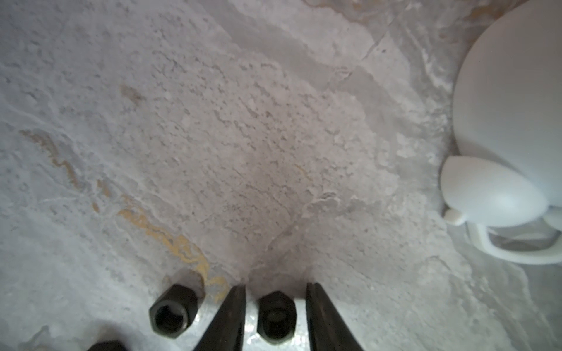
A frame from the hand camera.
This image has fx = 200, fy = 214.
What's the range from the camera to the nut located at (275, 317) in cm? Number only.
9.2
How far into the scene is the spot at (347, 157), counting from the camera in cm? Number only.
9.2
Give me the range from the camera to the spot at (310, 181). Answer in cm. Number only.
9.3
